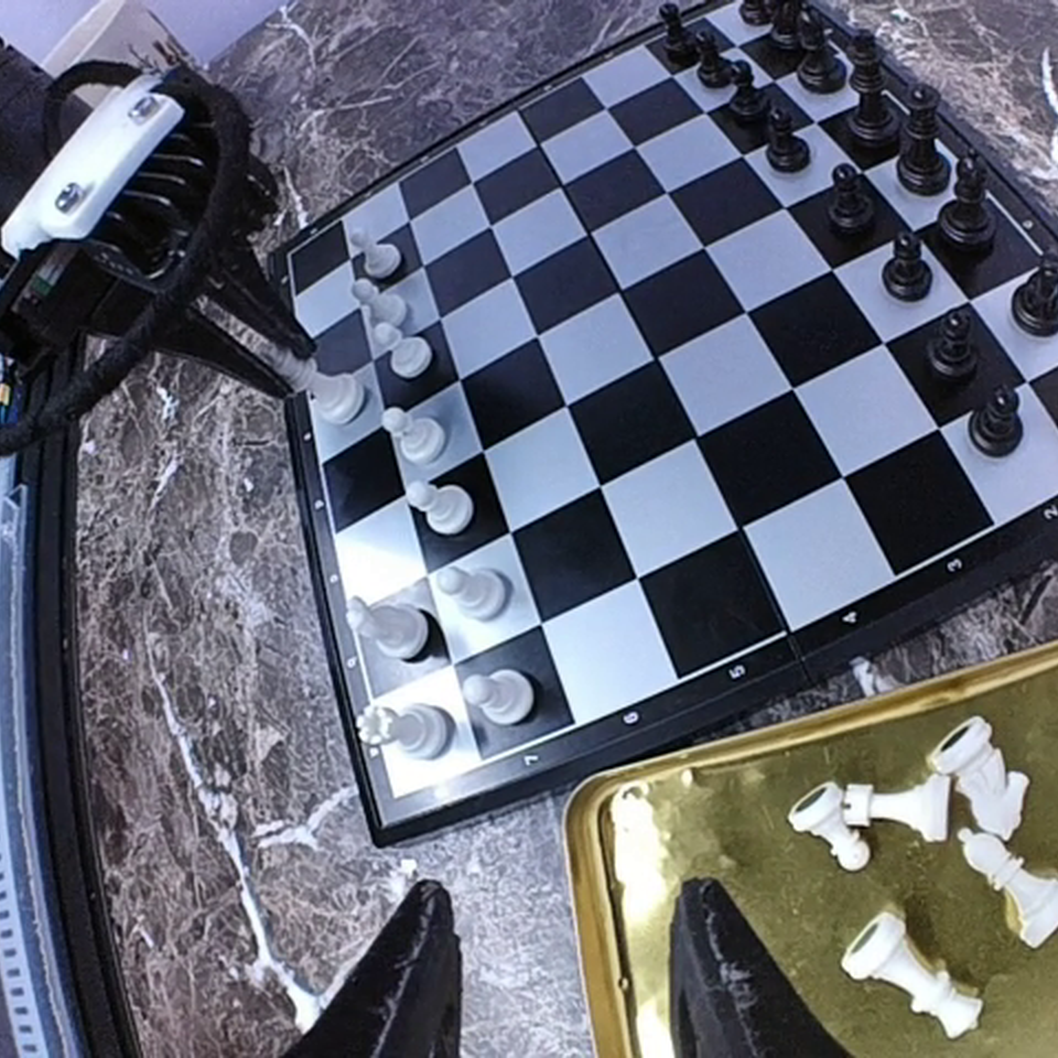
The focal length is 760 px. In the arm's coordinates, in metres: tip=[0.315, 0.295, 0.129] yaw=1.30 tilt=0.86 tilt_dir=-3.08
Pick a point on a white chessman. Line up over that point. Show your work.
White chessman: at (1045, 902)
Going straight down, the gripper lands at: (713, 852)
Error right in the picture ≈ 0.088 m
Error up in the picture ≈ -0.019 m
Picture right, in the arm's axes = (cos(yaw), sin(yaw)) = (cos(1.30), sin(1.30)) = (0.267, 0.964)
Picture up, in the arm's axes = (-sin(yaw), cos(yaw)) = (-0.964, 0.267)
Move = error right * picture right + error up * picture up = 0.088 * (0.267, 0.964) + (-0.019) * (-0.964, 0.267) = (0.042, 0.080) m
New position = tip + move = (0.315, 0.295) + (0.042, 0.080) = (0.357, 0.375) m
Length of the move = sqrt(0.042^2 + 0.080^2) = 0.090 m
Lined up to begin with (within 0.02 m)? 0.090 >= 0.02, so no
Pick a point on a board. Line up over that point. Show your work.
Board: at (730, 486)
Going straight down, the gripper lands at: (713, 852)
Error right in the picture ≈ 0.012 m
Error up in the picture ≈ 0.102 m
Picture right, in the arm's axes = (cos(yaw), sin(yaw)) = (cos(1.30), sin(1.30)) = (0.267, 0.964)
Picture up, in the arm's axes = (-sin(yaw), cos(yaw)) = (-0.964, 0.267)
Move = error right * picture right + error up * picture up = 0.012 * (0.267, 0.964) + 0.102 * (-0.964, 0.267) = (-0.095, 0.039) m
New position = tip + move = (0.315, 0.295) + (-0.095, 0.039) = (0.220, 0.334) m
Length of the move = sqrt((-0.095)^2 + 0.039^2) = 0.103 m
Lined up to begin with (within 0.02 m)? 0.103 >= 0.02, so no
